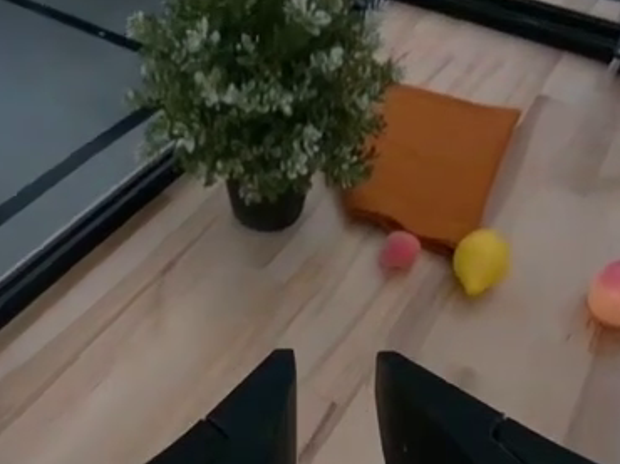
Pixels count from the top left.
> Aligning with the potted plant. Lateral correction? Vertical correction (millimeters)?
23 mm left / 63 mm up
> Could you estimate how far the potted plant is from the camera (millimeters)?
Roughly 335 mm
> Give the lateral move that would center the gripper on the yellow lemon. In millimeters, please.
138 mm right
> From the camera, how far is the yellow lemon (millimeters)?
Roughly 423 mm
